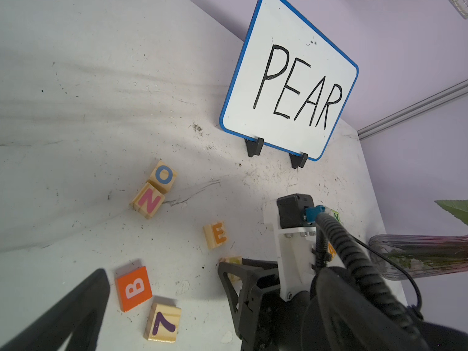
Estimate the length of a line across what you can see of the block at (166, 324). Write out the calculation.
True size ≈ 3.3 cm
Edges: (147, 320), (178, 327)
Size in pixels = sqrt((178 - 147)^2 + (327 - 320)^2) = 32 px
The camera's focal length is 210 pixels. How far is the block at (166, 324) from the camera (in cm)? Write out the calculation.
Distance = focal length * true size / size in pixels = 210 * 3.3 / 32 = 21.7 cm
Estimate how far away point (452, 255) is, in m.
0.438
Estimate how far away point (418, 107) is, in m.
0.708
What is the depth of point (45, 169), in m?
0.215
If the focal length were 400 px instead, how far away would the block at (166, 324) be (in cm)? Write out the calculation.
Distance = focal length * true size / size in pixels = 400 * 3.3 / 32 = 41.2 cm
